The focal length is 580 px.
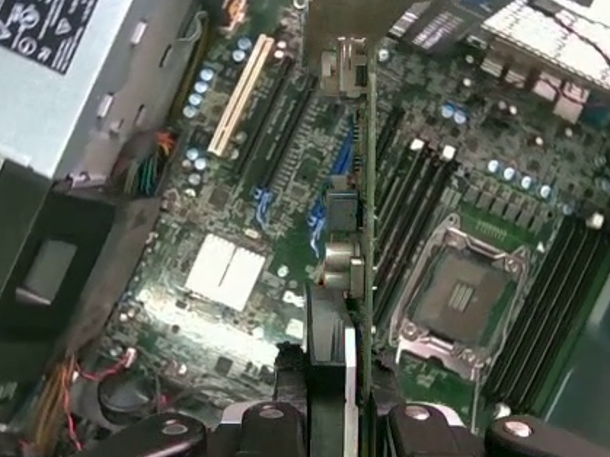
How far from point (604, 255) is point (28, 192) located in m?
0.369

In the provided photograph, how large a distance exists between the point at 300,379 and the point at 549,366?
0.336 m

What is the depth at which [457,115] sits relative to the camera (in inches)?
15.17

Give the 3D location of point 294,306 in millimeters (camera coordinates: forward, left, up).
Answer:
(405, 7, -54)

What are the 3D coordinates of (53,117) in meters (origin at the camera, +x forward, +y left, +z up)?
(0.245, 0.109, 0.048)

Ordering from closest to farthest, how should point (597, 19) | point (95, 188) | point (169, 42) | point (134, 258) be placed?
1. point (597, 19)
2. point (95, 188)
3. point (169, 42)
4. point (134, 258)

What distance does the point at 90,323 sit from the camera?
338 millimetres

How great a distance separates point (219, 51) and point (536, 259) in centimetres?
26.5

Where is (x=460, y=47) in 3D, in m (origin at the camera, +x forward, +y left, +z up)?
(0.379, -0.105, 0.123)

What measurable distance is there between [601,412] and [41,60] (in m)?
0.372

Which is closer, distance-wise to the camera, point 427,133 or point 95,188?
point 95,188

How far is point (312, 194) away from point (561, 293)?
0.622ft

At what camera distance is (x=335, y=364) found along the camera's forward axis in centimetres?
13.2

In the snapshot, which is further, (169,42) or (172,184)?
(172,184)

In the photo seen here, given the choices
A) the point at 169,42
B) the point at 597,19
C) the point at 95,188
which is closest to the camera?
the point at 597,19

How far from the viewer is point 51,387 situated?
33.2cm

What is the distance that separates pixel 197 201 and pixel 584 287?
0.914 feet

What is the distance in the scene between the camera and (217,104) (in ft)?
1.270

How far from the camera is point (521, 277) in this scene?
1.330 ft

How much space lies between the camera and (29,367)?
11.22 inches

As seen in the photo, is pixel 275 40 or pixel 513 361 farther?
pixel 513 361

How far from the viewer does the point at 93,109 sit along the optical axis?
10.18 inches

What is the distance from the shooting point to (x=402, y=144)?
39.5 centimetres
